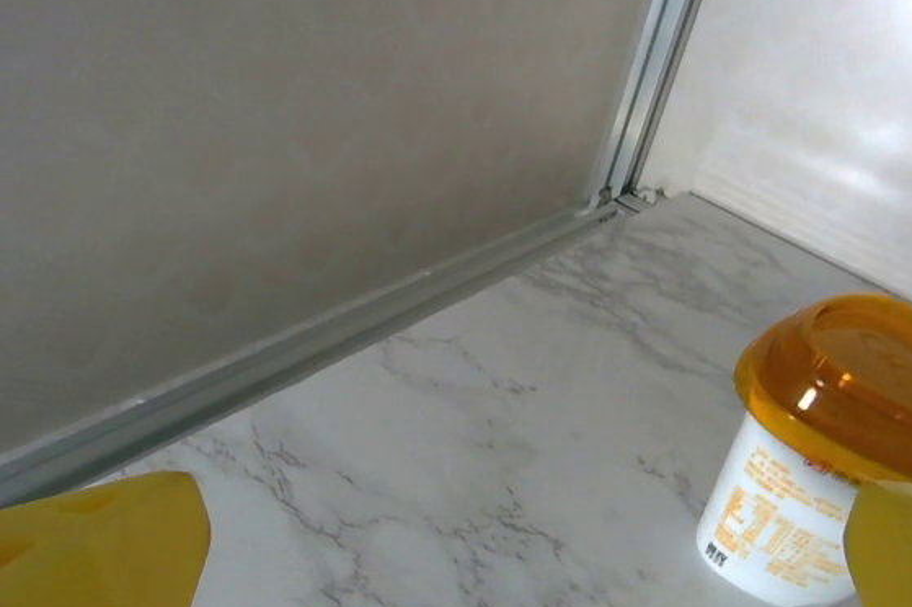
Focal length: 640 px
Q: The gripper needs to line up with the glossy orange plastic lid; what side-to-side move does that take?
A: right by 11.6 centimeters
B: left by 11.6 centimeters
A: A
